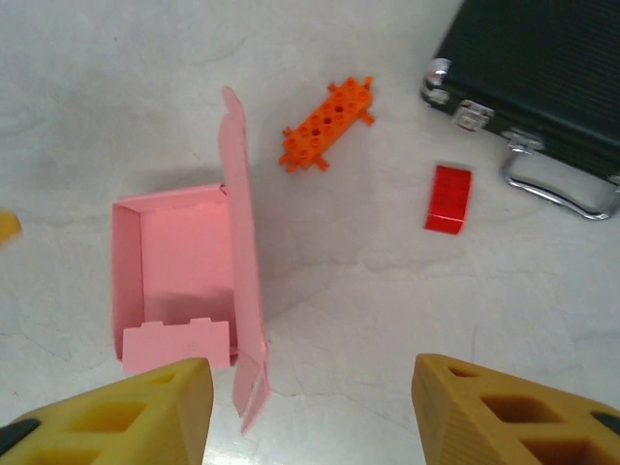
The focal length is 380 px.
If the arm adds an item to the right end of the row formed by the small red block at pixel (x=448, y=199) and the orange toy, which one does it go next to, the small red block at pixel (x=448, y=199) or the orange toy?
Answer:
the small red block
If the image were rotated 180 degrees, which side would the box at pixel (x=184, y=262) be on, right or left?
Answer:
right
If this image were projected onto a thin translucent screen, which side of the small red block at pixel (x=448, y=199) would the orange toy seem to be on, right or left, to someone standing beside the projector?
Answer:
left
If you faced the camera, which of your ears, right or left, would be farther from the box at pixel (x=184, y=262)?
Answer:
left
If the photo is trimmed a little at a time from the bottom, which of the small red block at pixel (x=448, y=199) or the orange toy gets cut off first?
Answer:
the small red block
